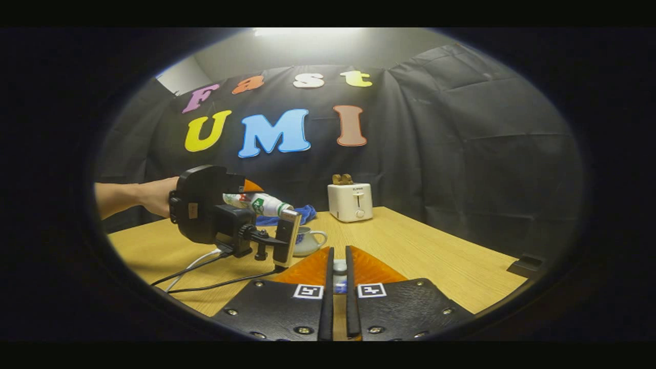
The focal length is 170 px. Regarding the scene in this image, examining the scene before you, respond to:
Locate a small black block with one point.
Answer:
(525, 267)

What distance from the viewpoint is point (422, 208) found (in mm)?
668

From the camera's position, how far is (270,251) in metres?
0.342

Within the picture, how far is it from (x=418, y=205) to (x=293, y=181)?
615 millimetres

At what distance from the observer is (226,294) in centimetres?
15.5

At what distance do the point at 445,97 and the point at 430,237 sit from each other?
0.702 meters

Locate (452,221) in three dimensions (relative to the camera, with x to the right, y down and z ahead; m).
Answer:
(0.506, 0.150, 0.516)

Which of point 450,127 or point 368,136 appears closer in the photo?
point 450,127

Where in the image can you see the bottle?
(259, 204)

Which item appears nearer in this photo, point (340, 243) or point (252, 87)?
point (340, 243)

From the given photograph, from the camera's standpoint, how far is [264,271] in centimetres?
24.5

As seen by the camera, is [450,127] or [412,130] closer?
[450,127]

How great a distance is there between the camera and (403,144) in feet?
2.428

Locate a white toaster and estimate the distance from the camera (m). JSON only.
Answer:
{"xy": [350, 201], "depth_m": 0.553}

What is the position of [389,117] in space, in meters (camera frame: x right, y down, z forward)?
(0.333, -0.448, 0.783)

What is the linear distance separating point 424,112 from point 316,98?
0.591 meters

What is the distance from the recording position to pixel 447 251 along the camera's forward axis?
0.777 feet

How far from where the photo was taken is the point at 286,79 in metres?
0.824

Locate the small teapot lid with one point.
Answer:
(338, 271)

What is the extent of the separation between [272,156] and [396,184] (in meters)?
0.642

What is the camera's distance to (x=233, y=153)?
75.1 centimetres
